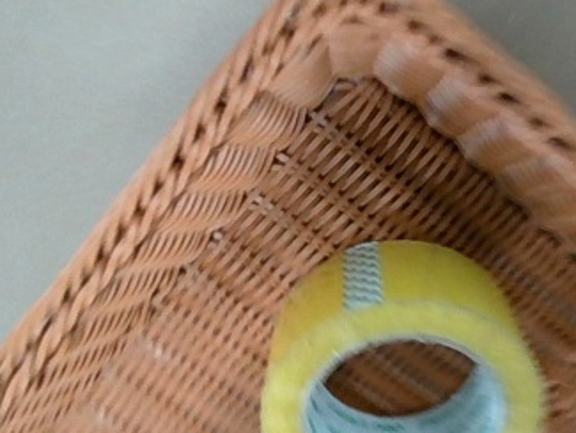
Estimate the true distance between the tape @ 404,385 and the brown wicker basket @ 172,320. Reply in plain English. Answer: Just about 11.2 centimetres.
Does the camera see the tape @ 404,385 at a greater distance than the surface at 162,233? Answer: Yes.
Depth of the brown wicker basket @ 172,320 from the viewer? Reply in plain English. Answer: Approximately 30.9 centimetres.
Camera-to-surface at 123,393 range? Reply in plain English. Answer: It's roughly 32.4 centimetres from the lens.
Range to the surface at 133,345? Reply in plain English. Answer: Its depth is about 31.4 centimetres.
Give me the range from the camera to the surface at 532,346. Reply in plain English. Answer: Around 30.9 centimetres.
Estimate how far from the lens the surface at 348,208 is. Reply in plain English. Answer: Depth: 28.6 centimetres.
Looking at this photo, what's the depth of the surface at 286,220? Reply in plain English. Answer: About 29.0 centimetres from the camera.
